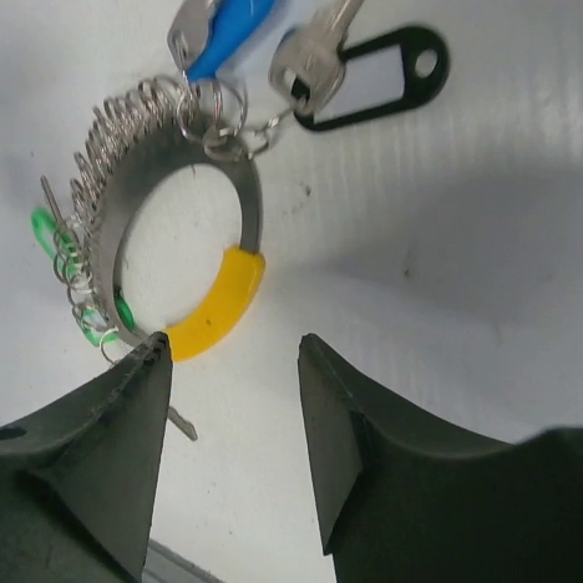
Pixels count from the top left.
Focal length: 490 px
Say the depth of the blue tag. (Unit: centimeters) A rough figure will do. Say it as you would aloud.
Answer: Fifteen centimetres.
